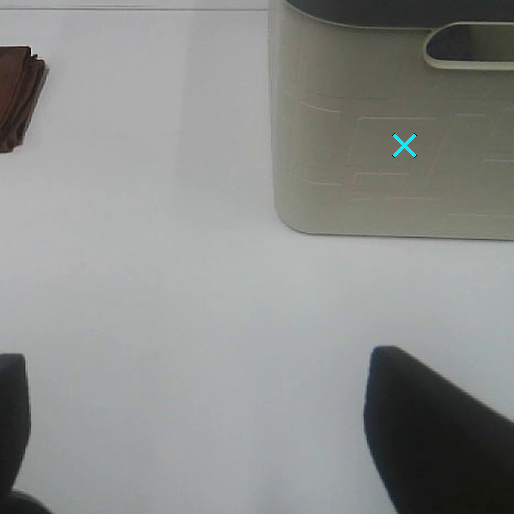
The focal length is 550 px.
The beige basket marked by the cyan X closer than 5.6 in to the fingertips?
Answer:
No.
